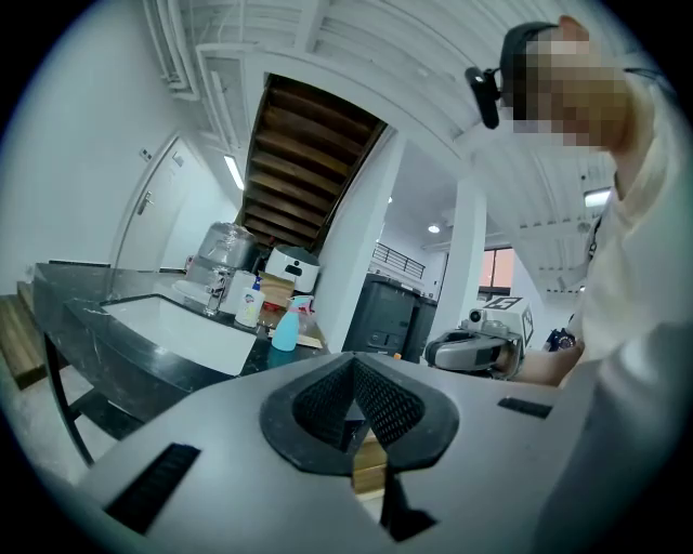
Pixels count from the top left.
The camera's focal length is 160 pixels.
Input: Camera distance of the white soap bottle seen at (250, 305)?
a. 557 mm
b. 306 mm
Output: a
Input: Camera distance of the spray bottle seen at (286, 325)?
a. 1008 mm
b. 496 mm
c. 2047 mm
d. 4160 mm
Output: b
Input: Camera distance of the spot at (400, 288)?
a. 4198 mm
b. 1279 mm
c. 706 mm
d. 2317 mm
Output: b
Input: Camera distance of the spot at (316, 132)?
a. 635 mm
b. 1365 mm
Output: b
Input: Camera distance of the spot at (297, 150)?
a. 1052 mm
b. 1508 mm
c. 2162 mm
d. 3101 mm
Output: b
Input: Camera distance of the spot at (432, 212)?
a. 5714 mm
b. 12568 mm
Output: a
